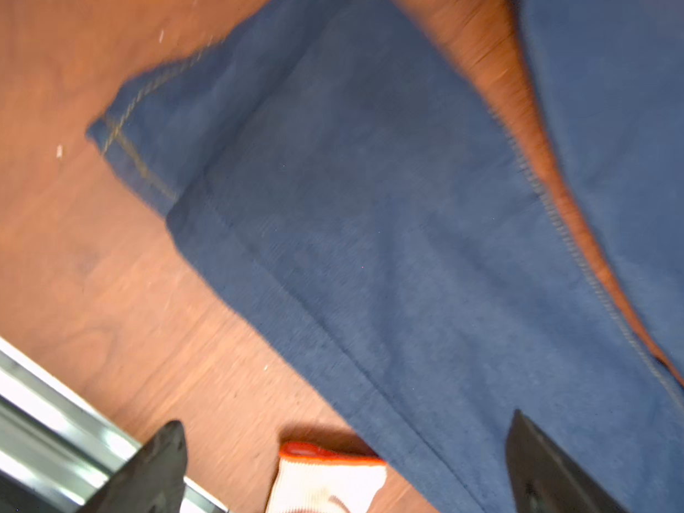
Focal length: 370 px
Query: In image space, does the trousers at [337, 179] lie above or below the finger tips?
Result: above
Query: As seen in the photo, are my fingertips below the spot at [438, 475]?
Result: no
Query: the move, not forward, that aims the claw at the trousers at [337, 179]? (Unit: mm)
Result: 3 millimeters left / 17 millimeters up
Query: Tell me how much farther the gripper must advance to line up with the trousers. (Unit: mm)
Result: 130 millimeters
